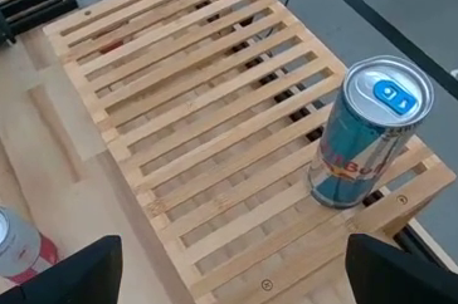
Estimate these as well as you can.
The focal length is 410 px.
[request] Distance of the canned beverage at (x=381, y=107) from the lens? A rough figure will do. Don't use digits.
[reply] Twenty-four centimetres.
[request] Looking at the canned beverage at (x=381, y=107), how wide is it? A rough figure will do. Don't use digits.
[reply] Five centimetres.
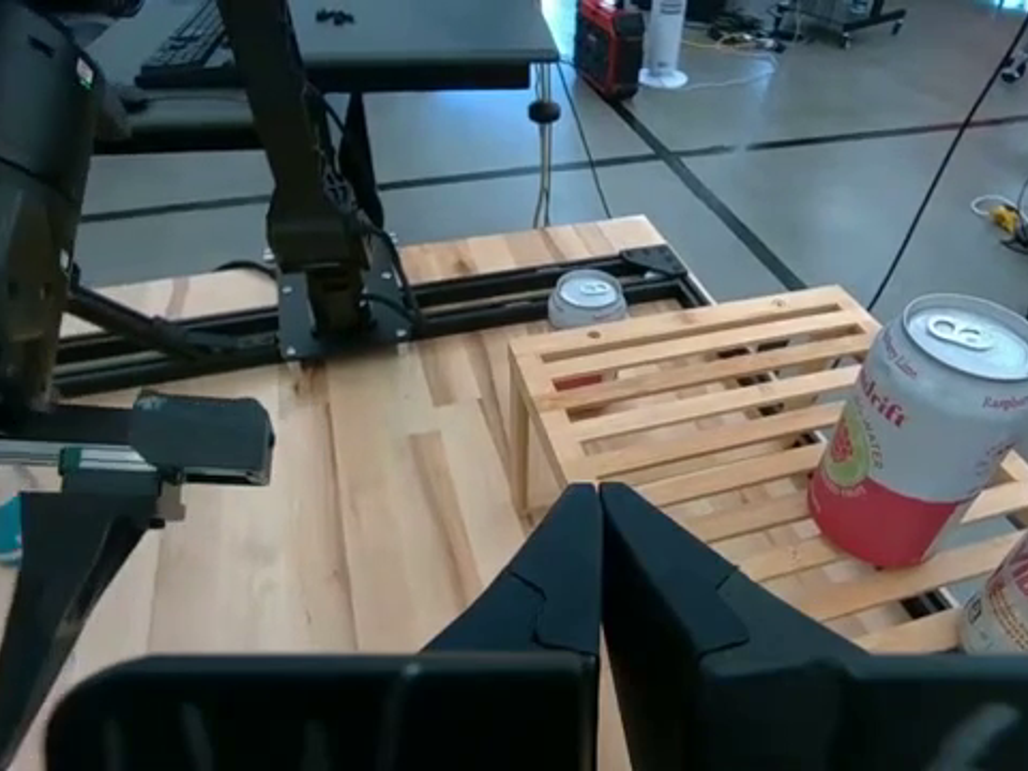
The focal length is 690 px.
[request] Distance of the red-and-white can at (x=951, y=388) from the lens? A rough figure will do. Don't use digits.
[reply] Twenty-six centimetres.
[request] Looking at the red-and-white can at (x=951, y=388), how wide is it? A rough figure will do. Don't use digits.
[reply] Six centimetres.
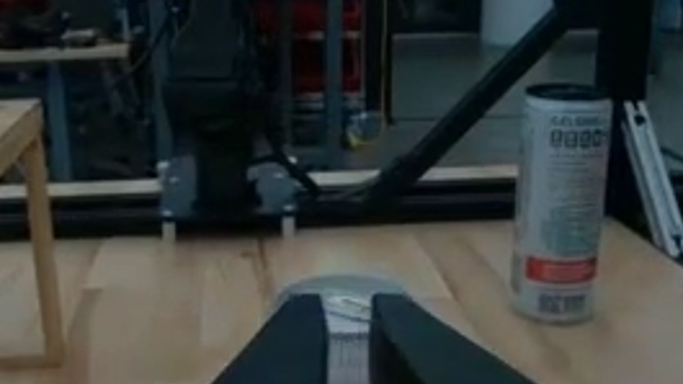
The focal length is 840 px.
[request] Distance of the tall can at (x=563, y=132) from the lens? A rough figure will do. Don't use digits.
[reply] Fifty-three centimetres.
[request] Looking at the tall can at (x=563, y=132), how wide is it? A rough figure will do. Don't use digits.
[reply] Five centimetres.
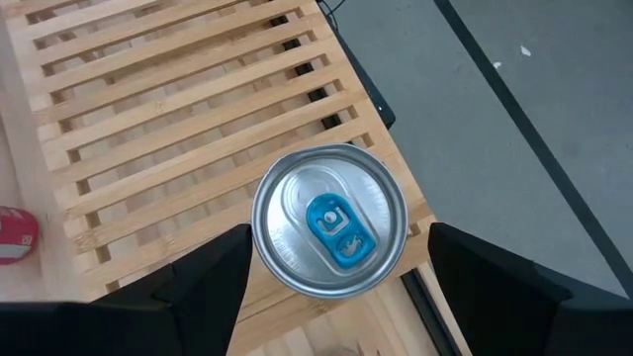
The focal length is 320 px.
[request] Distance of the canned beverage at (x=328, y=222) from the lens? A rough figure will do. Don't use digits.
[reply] Ten centimetres.
